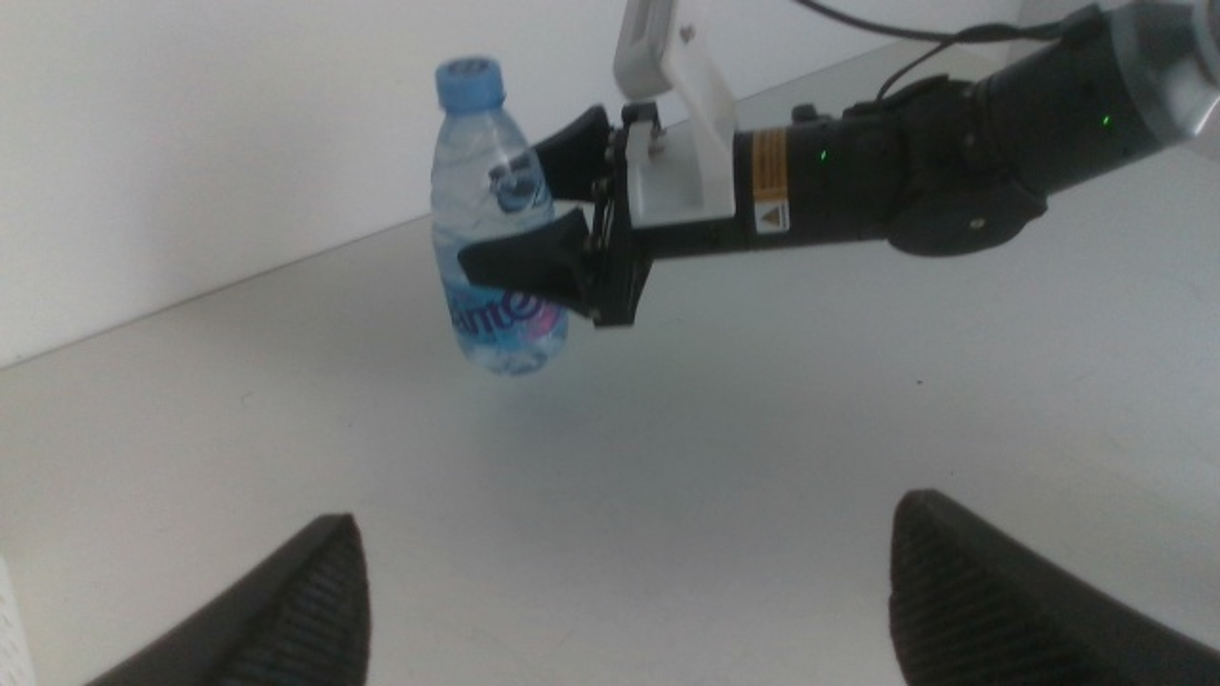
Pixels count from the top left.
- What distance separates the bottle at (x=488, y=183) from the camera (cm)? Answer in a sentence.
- The distance from the camera to the bottle at (x=488, y=183) is 39 centimetres.
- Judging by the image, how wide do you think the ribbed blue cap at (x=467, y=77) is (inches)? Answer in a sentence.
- In reality, the ribbed blue cap at (x=467, y=77) is 1 inch wide.
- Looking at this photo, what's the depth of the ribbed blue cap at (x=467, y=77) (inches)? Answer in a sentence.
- Looking through the camera, the ribbed blue cap at (x=467, y=77) is about 15 inches away.
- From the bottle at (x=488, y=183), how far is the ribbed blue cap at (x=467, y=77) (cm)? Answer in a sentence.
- A string stretched from the bottle at (x=488, y=183) to the ribbed blue cap at (x=467, y=77) would measure 5 centimetres.
